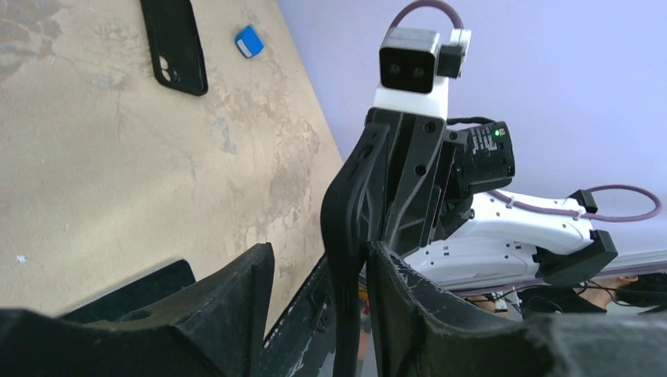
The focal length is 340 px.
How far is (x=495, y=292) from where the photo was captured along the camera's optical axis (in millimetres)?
809

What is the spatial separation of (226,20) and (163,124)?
0.858 ft

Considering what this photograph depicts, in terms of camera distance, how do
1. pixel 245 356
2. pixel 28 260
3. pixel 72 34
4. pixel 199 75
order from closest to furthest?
pixel 245 356 → pixel 28 260 → pixel 72 34 → pixel 199 75

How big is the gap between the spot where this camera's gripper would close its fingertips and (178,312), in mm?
79

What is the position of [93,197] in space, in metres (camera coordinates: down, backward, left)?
(0.005, -0.305, 0.223)

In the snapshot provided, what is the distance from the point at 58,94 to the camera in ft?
0.987

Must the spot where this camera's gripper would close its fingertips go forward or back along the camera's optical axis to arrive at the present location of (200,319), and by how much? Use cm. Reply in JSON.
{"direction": "back", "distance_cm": 7.7}

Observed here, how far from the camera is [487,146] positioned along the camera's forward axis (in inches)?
12.10

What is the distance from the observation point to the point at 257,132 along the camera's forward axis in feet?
1.804

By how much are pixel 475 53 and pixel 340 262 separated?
2.188ft

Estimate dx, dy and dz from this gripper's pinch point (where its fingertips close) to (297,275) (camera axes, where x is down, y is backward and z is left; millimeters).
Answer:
(111, -402, 59)

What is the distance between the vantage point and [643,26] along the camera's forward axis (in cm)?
56.9

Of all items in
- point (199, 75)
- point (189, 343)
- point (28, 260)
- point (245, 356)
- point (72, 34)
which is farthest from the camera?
point (199, 75)

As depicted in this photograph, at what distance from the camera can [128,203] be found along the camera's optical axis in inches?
13.09

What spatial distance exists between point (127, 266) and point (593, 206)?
54.8cm

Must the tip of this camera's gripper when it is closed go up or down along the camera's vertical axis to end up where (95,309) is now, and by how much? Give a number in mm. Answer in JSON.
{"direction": "down", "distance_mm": 74}

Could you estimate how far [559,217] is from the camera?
0.428m

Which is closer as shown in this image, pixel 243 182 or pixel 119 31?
pixel 119 31

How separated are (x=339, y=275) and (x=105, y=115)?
320 millimetres

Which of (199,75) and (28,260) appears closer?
(28,260)

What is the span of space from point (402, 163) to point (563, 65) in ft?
1.933

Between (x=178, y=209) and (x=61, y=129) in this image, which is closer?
(x=61, y=129)

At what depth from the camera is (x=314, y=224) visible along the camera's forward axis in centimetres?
62.8

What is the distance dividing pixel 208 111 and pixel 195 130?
1.76 inches

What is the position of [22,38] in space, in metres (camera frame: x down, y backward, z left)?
(-0.131, -0.288, 0.271)

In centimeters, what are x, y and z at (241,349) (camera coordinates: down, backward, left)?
(4.5, -9.7, 2.8)

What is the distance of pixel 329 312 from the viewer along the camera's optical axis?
1.913 feet
